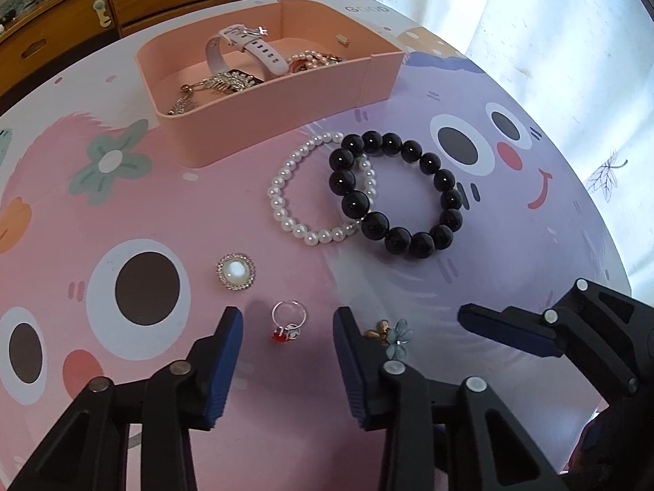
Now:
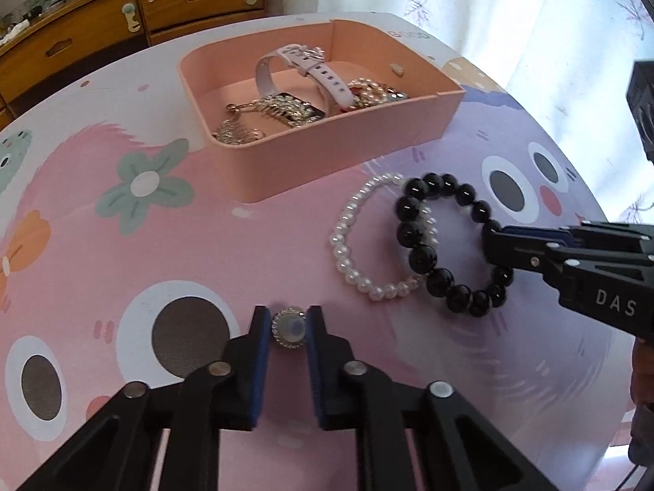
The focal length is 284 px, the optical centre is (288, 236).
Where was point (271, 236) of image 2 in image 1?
[216, 194]
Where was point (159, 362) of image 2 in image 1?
[121, 312]
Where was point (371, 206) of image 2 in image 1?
[309, 162]
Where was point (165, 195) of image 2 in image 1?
[127, 169]
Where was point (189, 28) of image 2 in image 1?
[158, 18]
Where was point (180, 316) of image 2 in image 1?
[138, 268]
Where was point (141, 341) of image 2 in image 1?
[106, 296]
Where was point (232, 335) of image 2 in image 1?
[181, 282]
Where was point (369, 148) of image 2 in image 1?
[307, 111]
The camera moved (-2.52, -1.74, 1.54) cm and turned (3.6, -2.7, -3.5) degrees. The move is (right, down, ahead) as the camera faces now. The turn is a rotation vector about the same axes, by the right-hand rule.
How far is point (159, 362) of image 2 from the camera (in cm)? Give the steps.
Same point in image 1: (121, 312)
Lens distortion: too large to triangulate
Depth ≈ 12.0 cm
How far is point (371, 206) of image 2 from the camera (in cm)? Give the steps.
Same point in image 1: (309, 162)
Lens distortion: small
With the camera's turn undone = (309, 162) rotated by (-3.6, 2.7, 3.5) degrees = (326, 182)
Parallax in x = 326 − 371 = -45 px
Pixels from centre = 326 − 288 = 38 px
Depth = (focal length × move right − pixels from centre × move ahead) / parallax = (284 × (-2.52) − 38 × 1.54) / (-45) = (-715.68 − 58.52) / (-45) = -774.2 / (-45) = 17.2 cm
